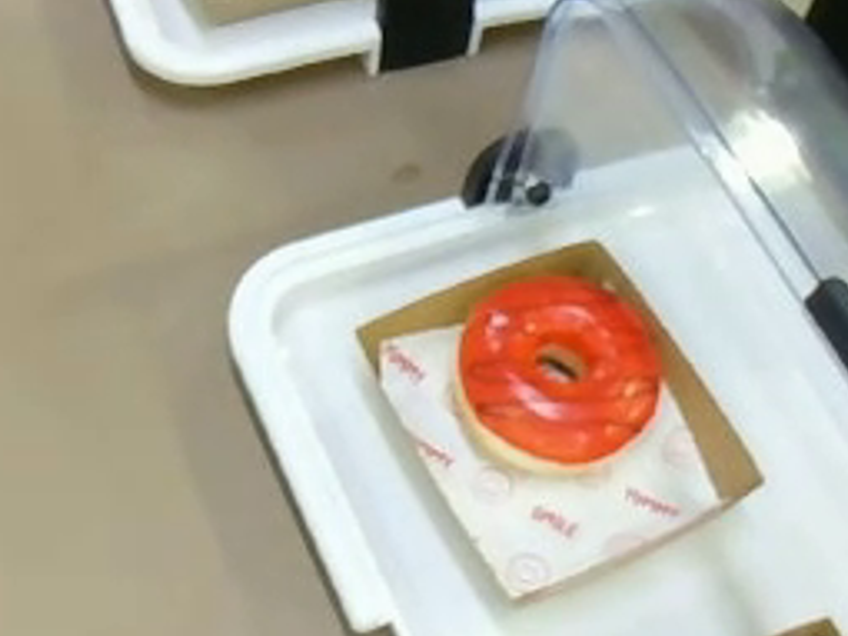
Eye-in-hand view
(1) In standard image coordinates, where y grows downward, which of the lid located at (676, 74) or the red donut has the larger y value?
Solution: the red donut
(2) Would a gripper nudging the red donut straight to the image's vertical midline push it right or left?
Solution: left
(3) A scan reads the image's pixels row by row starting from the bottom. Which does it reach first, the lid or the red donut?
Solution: the red donut
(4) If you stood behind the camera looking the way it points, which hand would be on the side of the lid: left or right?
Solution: right
